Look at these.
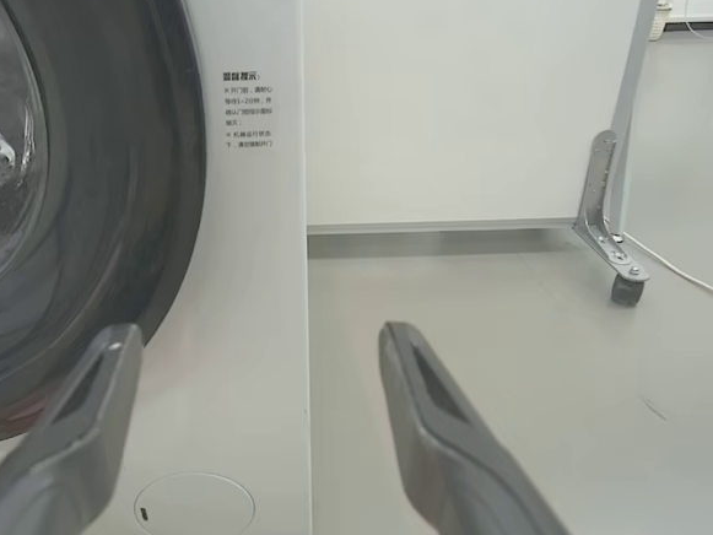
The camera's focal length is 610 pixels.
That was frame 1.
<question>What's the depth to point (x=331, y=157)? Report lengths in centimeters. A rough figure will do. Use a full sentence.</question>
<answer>The camera depth at point (x=331, y=157) is 102 centimetres.</answer>
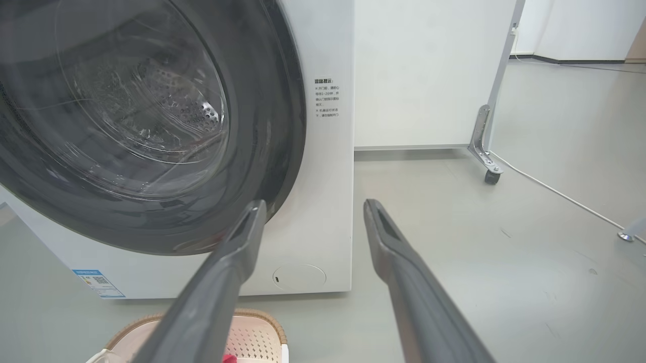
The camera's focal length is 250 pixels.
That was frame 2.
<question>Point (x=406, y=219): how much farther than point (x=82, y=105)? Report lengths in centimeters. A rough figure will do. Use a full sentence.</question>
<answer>In this image, point (x=406, y=219) is behind point (x=82, y=105) by roughly 43 centimetres.</answer>
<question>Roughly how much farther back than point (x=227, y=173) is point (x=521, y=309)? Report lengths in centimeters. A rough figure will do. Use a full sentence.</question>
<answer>Behind point (x=227, y=173), at a greater camera distance, sits point (x=521, y=309), by 15 centimetres.</answer>
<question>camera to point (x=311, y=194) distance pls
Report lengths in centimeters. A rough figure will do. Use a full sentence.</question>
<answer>In camera coordinates, point (x=311, y=194) has a depth of 39 centimetres.</answer>
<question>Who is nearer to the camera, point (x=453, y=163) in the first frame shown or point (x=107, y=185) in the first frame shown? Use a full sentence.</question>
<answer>Between point (x=453, y=163) in the first frame shown and point (x=107, y=185) in the first frame shown, the one more in the foreground is point (x=107, y=185) in the first frame shown.</answer>
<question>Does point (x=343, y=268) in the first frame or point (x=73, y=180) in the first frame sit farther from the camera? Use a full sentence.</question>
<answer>Comparing point (x=73, y=180) in the first frame and point (x=343, y=268) in the first frame, the more distant object is point (x=343, y=268) in the first frame.</answer>
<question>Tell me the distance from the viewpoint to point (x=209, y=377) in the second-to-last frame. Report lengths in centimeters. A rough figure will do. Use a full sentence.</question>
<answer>Relative to the camera, point (x=209, y=377) in the second-to-last frame sits at a depth of 46 centimetres.</answer>
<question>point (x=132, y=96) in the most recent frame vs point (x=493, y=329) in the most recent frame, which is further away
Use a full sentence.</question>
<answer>Given point (x=132, y=96) in the most recent frame and point (x=493, y=329) in the most recent frame, the farther one from the lens is point (x=493, y=329) in the most recent frame.</answer>
